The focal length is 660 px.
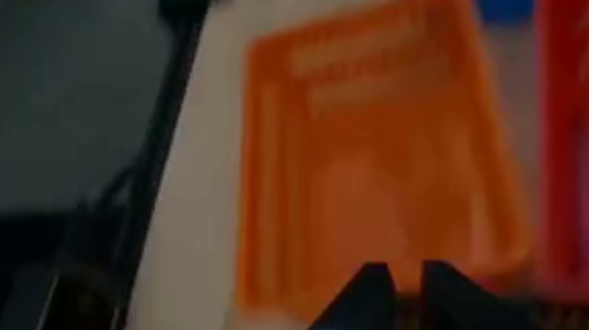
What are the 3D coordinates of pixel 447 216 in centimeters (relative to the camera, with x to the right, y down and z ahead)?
(7.1, 2.4, 30.1)

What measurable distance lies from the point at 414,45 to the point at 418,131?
4.3cm

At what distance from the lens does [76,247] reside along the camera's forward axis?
0.323 metres

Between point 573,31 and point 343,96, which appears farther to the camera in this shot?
point 343,96

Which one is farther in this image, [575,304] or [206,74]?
[206,74]

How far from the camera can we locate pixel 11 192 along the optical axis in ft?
1.411

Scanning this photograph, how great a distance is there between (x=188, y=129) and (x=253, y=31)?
7.9 centimetres

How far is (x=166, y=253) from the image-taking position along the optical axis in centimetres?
35.3

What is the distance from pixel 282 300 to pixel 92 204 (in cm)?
14.4

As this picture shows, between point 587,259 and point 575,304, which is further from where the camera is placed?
point 587,259

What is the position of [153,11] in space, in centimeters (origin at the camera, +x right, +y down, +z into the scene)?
(-10.0, -11.0, 48.7)

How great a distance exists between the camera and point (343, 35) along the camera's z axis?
328 mm

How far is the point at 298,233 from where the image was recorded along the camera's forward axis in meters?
0.313

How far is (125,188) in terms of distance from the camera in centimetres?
38.4

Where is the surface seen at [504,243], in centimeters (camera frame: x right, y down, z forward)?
(8.8, 3.3, 27.1)

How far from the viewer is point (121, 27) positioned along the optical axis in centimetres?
49.2

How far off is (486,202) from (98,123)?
10.19 inches

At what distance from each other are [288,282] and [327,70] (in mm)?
117

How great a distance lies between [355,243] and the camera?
1.022ft

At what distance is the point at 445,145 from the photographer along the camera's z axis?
12.71 inches

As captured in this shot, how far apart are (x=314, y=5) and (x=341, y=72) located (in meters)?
0.093

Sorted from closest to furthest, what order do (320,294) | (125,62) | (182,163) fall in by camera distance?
(320,294) → (182,163) → (125,62)

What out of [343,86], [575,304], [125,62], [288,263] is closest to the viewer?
[575,304]
